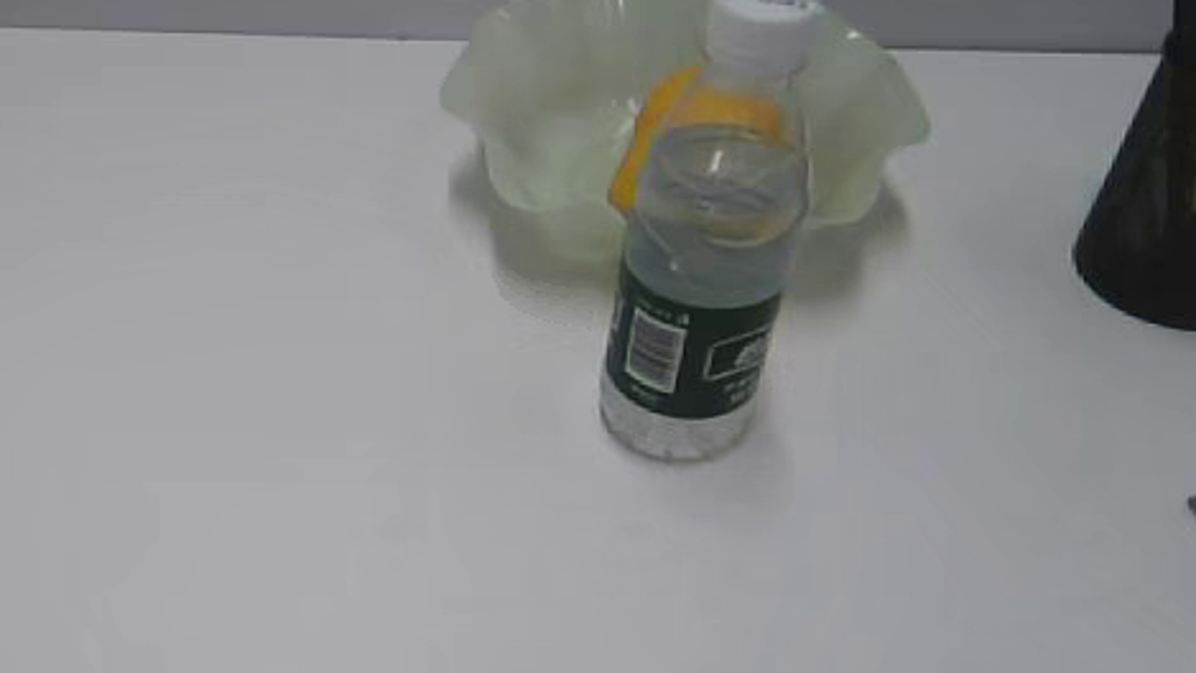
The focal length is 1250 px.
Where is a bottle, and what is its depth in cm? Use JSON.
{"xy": [715, 223], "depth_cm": 40.3}
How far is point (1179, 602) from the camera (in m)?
0.436
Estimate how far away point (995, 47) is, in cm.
68.6
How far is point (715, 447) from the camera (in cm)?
47.6
